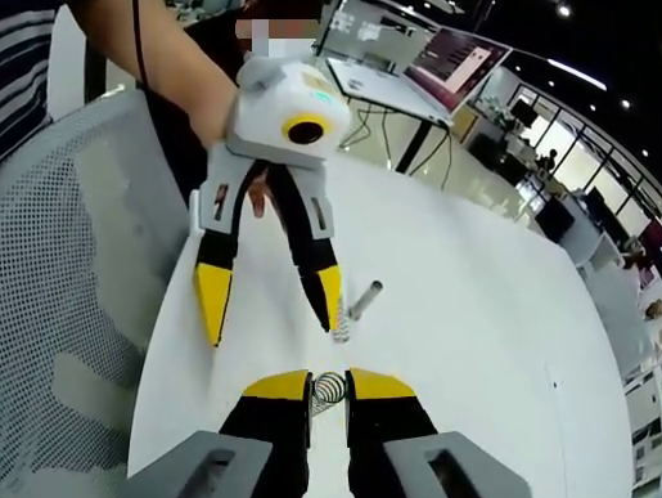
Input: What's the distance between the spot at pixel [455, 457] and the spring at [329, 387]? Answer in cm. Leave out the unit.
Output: 8.3
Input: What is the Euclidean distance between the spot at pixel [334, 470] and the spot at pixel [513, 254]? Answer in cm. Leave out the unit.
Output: 60.7
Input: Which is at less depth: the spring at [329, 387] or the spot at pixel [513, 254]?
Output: spring at [329, 387]
